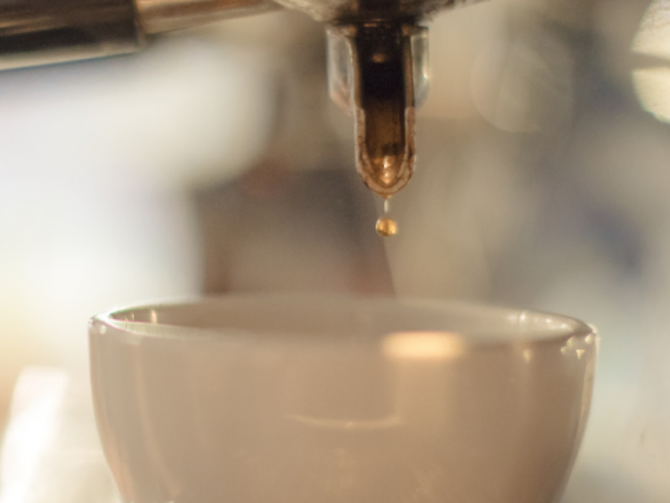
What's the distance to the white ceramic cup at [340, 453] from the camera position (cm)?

22.5 cm.

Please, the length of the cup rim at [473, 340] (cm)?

9.2 cm.

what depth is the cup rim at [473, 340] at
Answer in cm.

22.6 cm.

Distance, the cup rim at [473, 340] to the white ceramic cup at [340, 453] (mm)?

29 mm.

